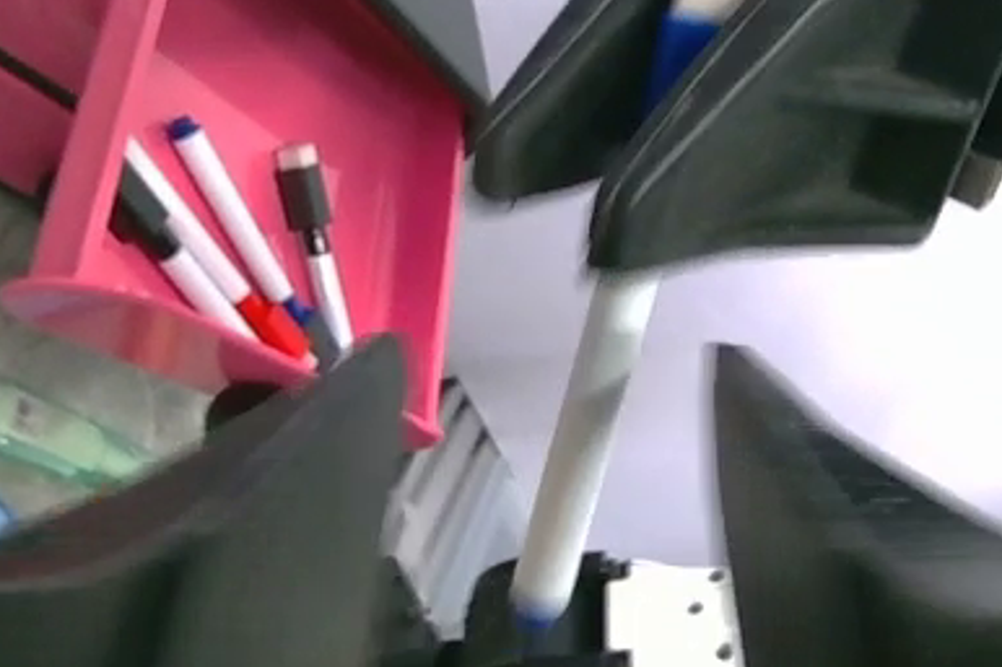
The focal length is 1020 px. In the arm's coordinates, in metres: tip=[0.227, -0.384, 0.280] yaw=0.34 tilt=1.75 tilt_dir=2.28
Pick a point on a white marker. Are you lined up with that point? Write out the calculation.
White marker: pixel (188, 136)
Where the gripper would land if lowered straight down: left of the image
Error right in the image ≈ -0.025 m (measured parallel to the ground, though from here the point appears right of the landing spot)
Error up in the image ≈ 0.174 m
Image right, in the arm's axes = (cos(yaw), sin(yaw)) = (cos(0.34), sin(0.34)) = (0.943, 0.333)
Image up, in the arm's axes = (-sin(yaw), cos(yaw)) = (-0.333, 0.943)
Move = error right * image right + error up * image up = -0.025 * (0.943, 0.333) + 0.174 * (-0.333, 0.943) = (-0.082, 0.156) m
Goal = tip + move = (0.227, -0.384) + (-0.082, 0.156) = (0.145, -0.228) m
Length of the move = sqrt((-0.082)^2 + 0.156^2) = 0.176 m
Lined up (within 0.02 m)? 0.176 >= 0.02, so no
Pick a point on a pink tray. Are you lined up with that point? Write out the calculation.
Pink tray: pixel (232, 27)
Where the gripper would land if lowered straight down: left of the image
Error right in the image ≈ -0.044 m (measured parallel to the ground, though from here the point appears right of the landing spot)
Error up in the image ≈ 0.226 m
Image right, in the arm's axes = (cos(yaw), sin(yaw)) = (cos(0.34), sin(0.34)) = (0.943, 0.333)
Image up, in the arm's axes = (-sin(yaw), cos(yaw)) = (-0.333, 0.943)
Move = error right * image right + error up * image up = -0.044 * (0.943, 0.333) + 0.226 * (-0.333, 0.943) = (-0.117, 0.198) m
Goal = tip + move = (0.227, -0.384) + (-0.117, 0.198) = (0.110, -0.186) m
Length of the move = sqrt((-0.117)^2 + 0.198^2) = 0.230 m
Lined up (within 0.02 m)? 0.230 >= 0.02, so no
